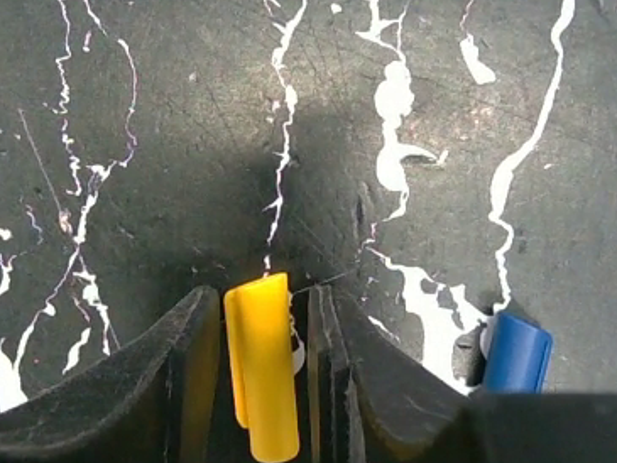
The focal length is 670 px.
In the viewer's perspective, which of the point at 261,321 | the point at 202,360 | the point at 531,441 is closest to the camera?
the point at 531,441

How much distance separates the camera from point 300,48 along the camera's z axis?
0.147 m

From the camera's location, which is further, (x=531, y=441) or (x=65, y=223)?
(x=65, y=223)

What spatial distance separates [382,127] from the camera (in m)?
0.149

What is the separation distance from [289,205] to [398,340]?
0.131ft

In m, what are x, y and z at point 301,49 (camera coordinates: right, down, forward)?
(-0.002, -0.040, 0.147)

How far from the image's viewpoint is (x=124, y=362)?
0.096 m

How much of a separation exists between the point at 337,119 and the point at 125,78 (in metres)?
0.048

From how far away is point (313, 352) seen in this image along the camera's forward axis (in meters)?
0.138

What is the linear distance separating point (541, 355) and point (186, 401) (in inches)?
3.24

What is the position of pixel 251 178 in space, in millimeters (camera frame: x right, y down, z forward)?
(-13, -12, 150)

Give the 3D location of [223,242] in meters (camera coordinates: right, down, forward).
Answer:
(-0.019, 0.002, 0.151)

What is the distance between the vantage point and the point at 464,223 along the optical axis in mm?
152

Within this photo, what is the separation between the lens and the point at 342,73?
0.147m

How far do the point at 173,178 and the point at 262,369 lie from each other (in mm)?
47

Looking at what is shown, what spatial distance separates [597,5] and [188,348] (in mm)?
115

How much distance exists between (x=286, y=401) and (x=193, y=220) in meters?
0.046

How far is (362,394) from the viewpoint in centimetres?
8.3

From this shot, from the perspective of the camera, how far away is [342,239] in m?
0.152

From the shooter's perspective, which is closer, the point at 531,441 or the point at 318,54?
the point at 531,441

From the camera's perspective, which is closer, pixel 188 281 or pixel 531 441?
pixel 531 441

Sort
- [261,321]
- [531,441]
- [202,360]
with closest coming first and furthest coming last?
[531,441] < [202,360] < [261,321]

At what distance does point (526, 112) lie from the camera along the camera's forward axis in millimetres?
149
